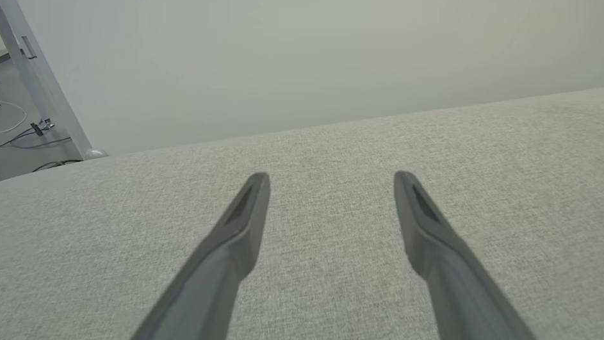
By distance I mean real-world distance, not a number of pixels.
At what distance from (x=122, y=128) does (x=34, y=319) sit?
0.471 m

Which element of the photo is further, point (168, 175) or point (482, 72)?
point (482, 72)

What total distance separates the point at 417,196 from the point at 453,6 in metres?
0.542

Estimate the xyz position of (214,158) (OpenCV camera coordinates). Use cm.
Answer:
(-8.7, -1.2, 31.8)

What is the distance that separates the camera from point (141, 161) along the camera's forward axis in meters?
0.336

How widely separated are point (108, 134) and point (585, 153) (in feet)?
2.315

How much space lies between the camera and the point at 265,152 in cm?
31.7

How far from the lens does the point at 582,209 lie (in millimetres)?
202

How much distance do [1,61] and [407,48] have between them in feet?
10.038

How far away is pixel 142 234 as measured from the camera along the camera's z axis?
0.770 ft

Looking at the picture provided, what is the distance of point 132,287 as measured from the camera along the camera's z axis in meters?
0.197

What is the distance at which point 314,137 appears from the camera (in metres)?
0.338

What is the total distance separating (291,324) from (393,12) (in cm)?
50.1

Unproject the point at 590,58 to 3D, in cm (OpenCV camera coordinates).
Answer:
(58.2, -22.5, 57.1)

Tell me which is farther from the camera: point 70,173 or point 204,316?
point 70,173

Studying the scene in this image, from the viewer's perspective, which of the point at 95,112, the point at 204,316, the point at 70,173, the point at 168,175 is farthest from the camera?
the point at 95,112

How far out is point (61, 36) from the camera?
0.488m

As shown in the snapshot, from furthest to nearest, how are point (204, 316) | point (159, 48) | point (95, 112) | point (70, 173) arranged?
point (95, 112)
point (159, 48)
point (70, 173)
point (204, 316)

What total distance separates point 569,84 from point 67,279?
852 millimetres

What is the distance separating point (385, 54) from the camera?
1.770ft

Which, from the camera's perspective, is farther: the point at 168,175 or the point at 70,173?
the point at 70,173

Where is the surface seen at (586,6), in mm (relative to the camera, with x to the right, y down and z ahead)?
(516, -298, 509)

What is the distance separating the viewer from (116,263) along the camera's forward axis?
215mm
